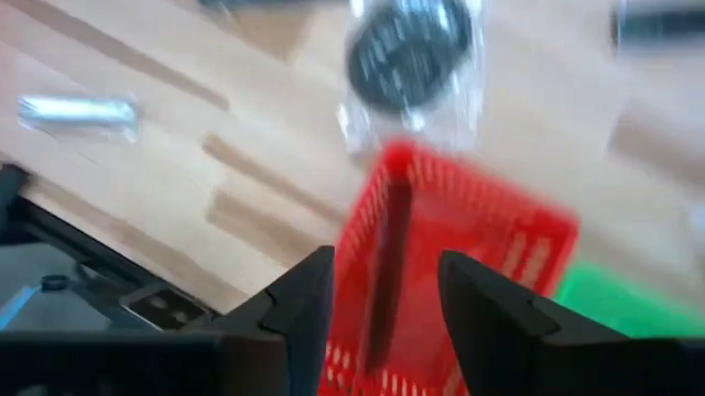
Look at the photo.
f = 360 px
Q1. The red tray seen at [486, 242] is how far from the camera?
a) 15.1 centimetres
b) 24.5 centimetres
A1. b

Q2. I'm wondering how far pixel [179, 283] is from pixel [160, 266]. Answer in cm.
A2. 1.9 centimetres

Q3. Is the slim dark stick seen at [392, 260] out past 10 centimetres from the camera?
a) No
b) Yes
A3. b

